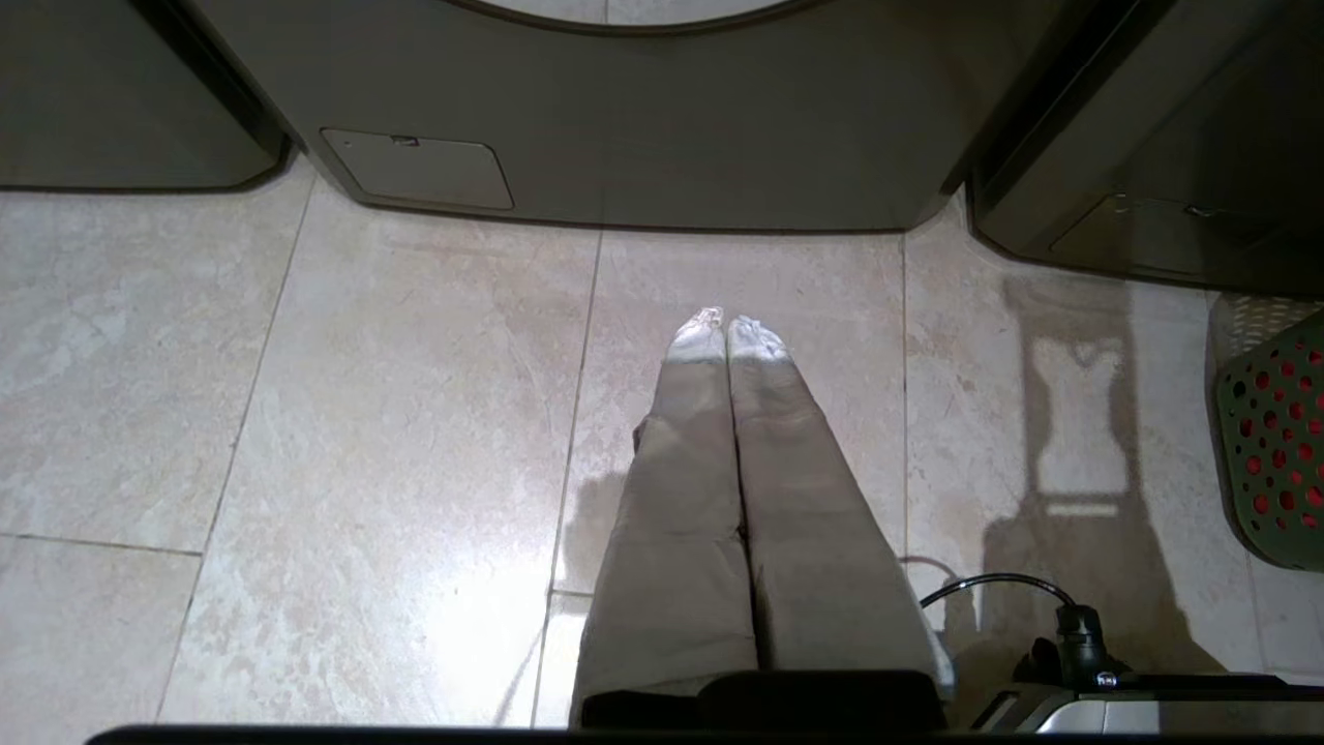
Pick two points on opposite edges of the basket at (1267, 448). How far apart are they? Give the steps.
Actual size: about 20.4 cm
Edges: (1267, 339), (1267, 560)
Size in the image = 560 - 339 = 221 px
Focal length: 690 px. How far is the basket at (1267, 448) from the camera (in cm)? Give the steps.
Depth = focal length * actual size / size in the image = 690 * 20.4 / 221 = 63.7 cm
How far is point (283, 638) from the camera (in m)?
0.638
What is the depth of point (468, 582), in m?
0.647
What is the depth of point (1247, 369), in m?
0.643
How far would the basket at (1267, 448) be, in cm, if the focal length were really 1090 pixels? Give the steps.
Depth = focal length * actual size / size in the image = 1090 * 20.4 / 221 = 100.6 cm
